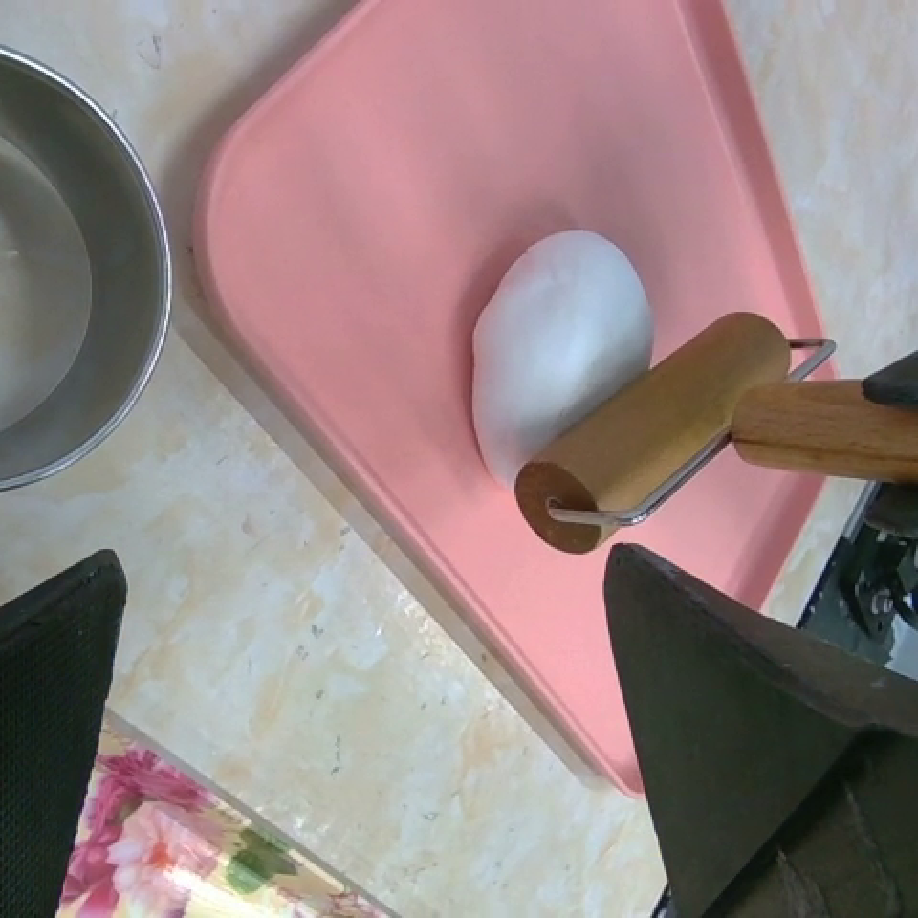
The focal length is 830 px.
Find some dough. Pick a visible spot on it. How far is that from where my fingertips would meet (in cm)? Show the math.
Where the fingertips would meet: pixel (369, 567), depth: about 14.9 cm
Dough: pixel (567, 324), depth: about 22.5 cm
Forward = object depth - fingertip depth = 22.5 - 14.9 = 7.6 cm
Right of the fingertips: about 5.4 cm
Down from the fingertips: about -5.6 cm
Total distance = sqrt(forward^2 + right^2 + down^2) = sqrt(7.6^2 + 5.4^2 + (-5.6)^2) = 10.9 cm
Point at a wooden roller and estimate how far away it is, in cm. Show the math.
Pixel: (616, 454)
Edge pixels: (621, 391), (685, 462)
Span in the image = sqrt((685 - 621)^2 + (462 - 391)^2) = 96 px
Actual span: about 2.7 cm
Depth = focal length * actual span / span in the image = 830 * 2.7 / 96 = 23.3 cm
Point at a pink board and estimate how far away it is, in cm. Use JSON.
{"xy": [477, 125], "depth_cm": 23.7}
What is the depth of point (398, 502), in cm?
23.7
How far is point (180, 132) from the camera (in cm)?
18.4
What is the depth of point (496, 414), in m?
0.234
